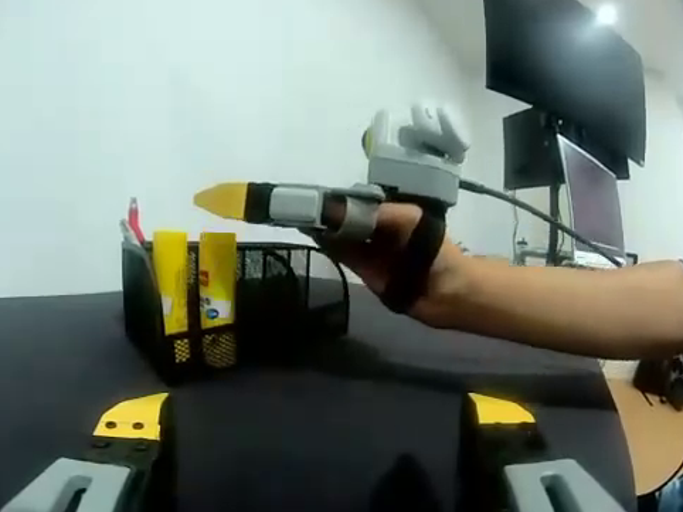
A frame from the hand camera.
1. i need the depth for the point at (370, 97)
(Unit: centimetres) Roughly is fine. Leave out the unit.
106
